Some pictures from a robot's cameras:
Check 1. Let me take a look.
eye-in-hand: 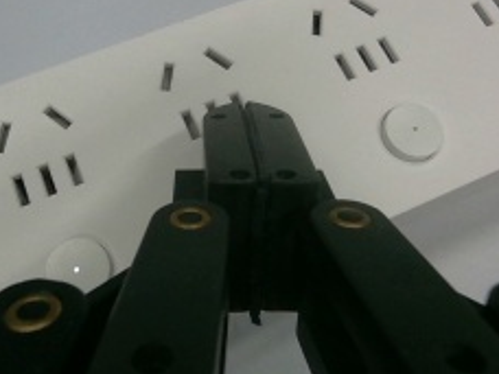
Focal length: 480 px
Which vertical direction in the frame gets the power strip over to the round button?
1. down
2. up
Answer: 1
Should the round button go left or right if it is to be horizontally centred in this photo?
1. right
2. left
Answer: 2
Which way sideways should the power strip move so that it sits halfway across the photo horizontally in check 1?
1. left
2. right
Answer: 1
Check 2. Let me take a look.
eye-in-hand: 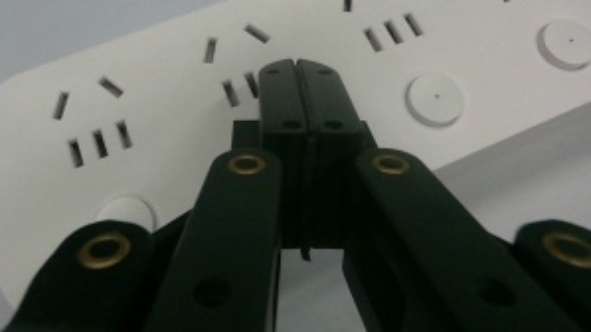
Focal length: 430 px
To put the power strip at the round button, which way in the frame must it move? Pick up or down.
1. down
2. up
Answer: 1
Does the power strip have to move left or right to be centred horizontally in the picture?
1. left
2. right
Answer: 1
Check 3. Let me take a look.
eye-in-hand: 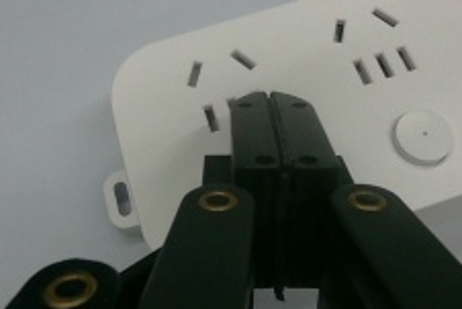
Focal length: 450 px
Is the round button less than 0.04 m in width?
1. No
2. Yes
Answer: 2
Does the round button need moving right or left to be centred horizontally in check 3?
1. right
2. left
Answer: 2
